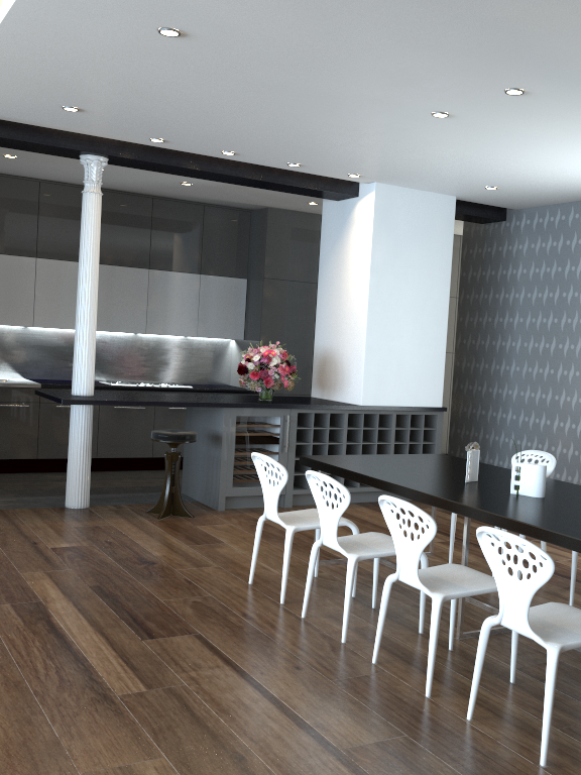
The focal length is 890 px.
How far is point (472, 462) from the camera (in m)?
5.283
